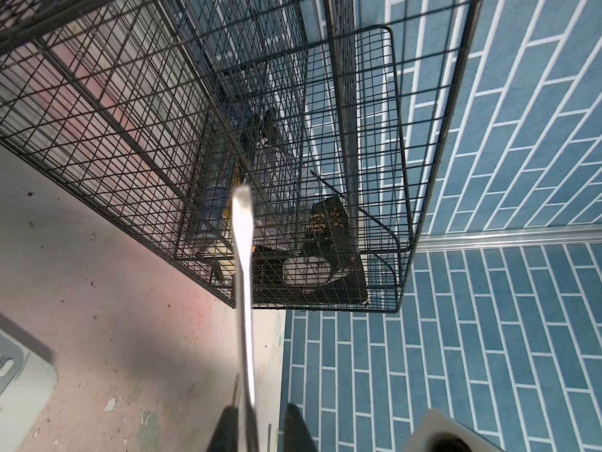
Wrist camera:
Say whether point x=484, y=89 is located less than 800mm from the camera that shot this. yes
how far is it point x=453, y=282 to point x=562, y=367 245mm
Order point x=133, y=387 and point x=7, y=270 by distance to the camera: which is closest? point x=7, y=270
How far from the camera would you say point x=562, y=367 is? 668mm
